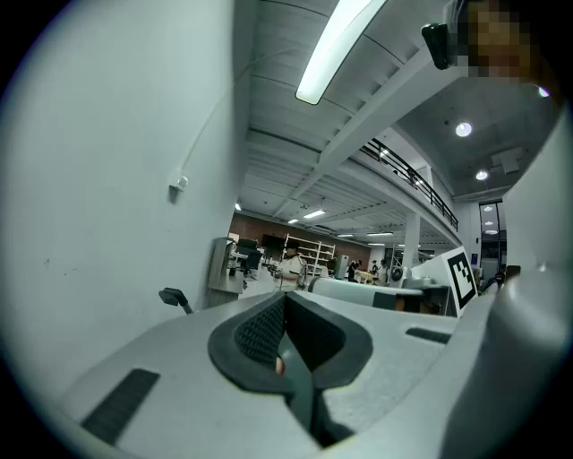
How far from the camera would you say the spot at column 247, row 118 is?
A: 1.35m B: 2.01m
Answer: A
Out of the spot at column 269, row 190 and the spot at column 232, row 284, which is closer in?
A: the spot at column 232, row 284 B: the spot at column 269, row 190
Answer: A
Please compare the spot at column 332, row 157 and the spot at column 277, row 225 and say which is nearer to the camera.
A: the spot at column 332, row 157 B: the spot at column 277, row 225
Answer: A
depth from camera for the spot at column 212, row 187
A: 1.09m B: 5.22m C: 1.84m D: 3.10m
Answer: A
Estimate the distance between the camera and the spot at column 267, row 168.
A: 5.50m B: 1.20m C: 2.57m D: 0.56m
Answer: C
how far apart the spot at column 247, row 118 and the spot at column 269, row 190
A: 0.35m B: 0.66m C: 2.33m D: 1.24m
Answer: C
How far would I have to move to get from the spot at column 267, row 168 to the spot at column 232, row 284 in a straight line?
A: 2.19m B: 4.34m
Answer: A
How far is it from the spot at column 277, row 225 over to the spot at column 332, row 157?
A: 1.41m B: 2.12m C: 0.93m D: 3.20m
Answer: D
